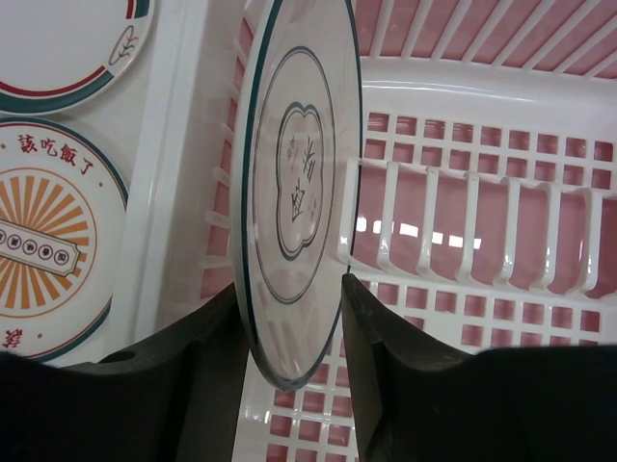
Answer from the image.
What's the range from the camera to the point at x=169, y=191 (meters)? Close to 0.133 m.
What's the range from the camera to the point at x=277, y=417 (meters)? Close to 0.256 m.
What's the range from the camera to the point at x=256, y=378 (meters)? Close to 0.257 m.
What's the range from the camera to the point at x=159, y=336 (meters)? Close to 0.088 m.
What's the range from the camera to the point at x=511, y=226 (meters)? Close to 0.260 m.
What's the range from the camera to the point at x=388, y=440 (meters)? Close to 0.067 m.
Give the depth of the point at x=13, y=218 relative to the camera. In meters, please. The depth is 0.279 m.
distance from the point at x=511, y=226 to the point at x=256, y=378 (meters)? Around 0.202 m, point to point.
